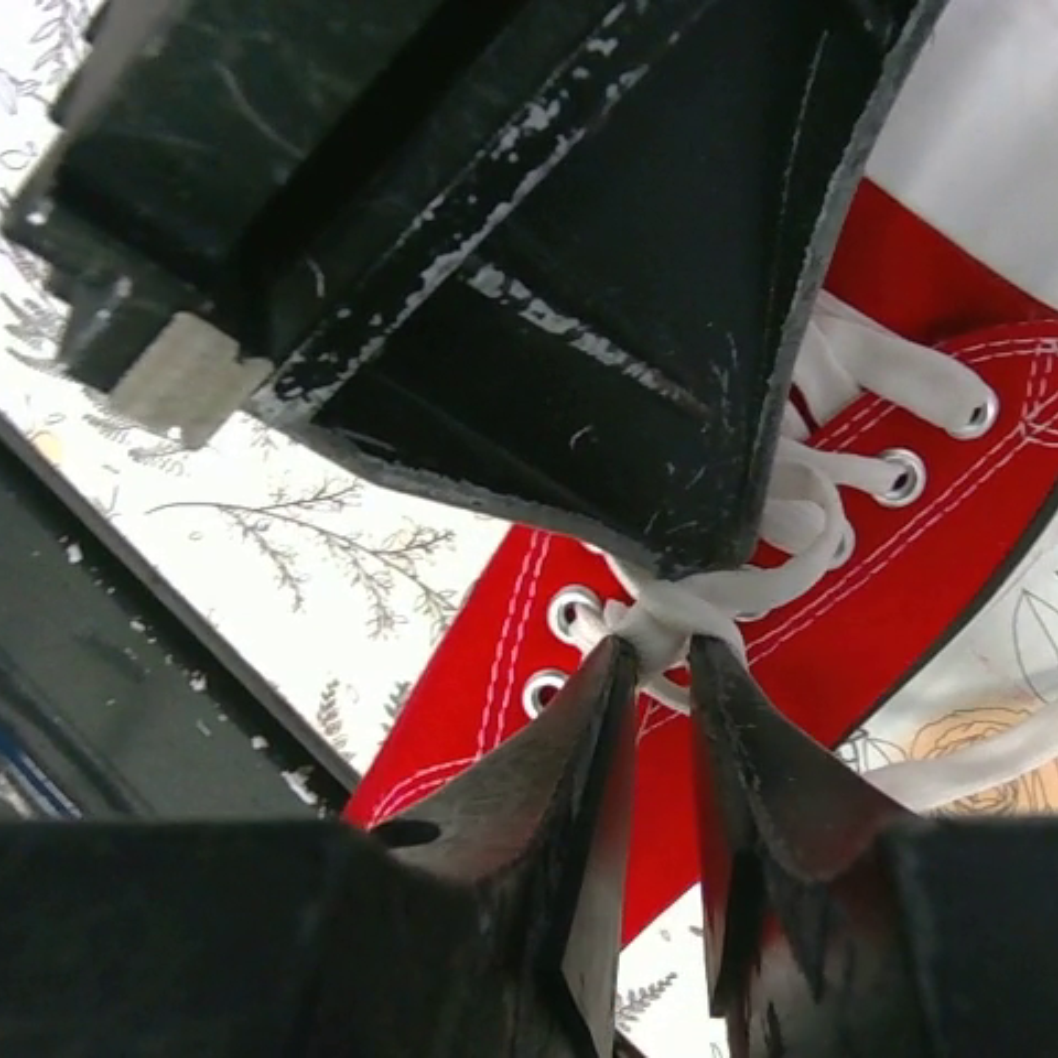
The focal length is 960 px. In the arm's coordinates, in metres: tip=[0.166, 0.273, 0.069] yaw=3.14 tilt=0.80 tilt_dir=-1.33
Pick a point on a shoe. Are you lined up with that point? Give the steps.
Shoe: pixel (990, 331)
Going straight down, the gripper lands at: (669, 649)
Offset right in the image ≈ 0.049 m
Offset up in the image ≈ 0.051 m
Image right, in the arm's axes = (cos(yaw), sin(yaw)) = (cos(3.14), sin(3.14)) = (-1.000, 0.002)
Image up, in the arm's axes = (-sin(yaw), cos(yaw)) = (-0.002, -1.000)
Move = offset right × image right + offset up × image up = 0.049 × (-1.000, 0.002) + 0.051 × (-0.002, -1.000) = (-0.049, -0.051) m
Goal = tip + move = (0.166, 0.273) + (-0.049, -0.051) = (0.117, 0.222) m
Distance to move = √((-0.049)² + (-0.051)²) = 0.071 m
Lined up (within 0.02 m)? 0.071 ≥ 0.02, so no
